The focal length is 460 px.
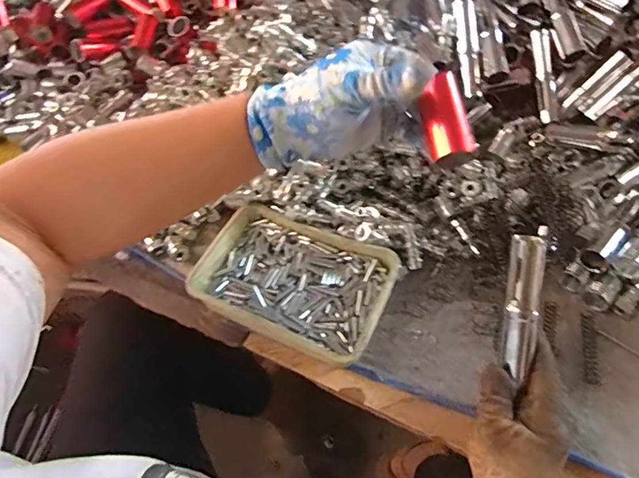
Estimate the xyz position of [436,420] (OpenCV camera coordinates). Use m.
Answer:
(0.112, 0.174, 0.440)

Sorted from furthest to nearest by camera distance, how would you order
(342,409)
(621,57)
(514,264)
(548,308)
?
(342,409), (621,57), (548,308), (514,264)

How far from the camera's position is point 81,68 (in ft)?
2.328

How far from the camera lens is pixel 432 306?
507 mm

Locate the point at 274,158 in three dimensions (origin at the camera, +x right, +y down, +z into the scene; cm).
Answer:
(-3.5, -6.2, 35.0)

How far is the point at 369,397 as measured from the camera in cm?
45.8

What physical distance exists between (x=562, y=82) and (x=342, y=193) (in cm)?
33.0

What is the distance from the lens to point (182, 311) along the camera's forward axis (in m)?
0.521

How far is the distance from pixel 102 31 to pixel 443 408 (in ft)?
2.292

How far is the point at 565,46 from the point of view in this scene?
0.557m

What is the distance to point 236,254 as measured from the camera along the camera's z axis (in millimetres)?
540

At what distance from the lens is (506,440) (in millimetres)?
355

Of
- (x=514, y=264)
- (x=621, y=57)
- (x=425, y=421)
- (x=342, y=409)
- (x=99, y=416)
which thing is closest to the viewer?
(x=514, y=264)

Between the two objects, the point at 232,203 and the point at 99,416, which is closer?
the point at 232,203

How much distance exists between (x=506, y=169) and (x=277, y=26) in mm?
331

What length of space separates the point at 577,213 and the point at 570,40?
22.3 cm

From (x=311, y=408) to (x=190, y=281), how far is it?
0.478 meters

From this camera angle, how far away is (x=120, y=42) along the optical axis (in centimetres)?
67.8

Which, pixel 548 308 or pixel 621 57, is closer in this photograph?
pixel 548 308

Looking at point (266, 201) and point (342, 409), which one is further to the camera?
point (342, 409)

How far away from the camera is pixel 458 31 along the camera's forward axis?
0.560 meters

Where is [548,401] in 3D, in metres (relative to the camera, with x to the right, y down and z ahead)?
(0.183, 0.129, 0.365)

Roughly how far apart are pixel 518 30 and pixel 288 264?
0.438 m
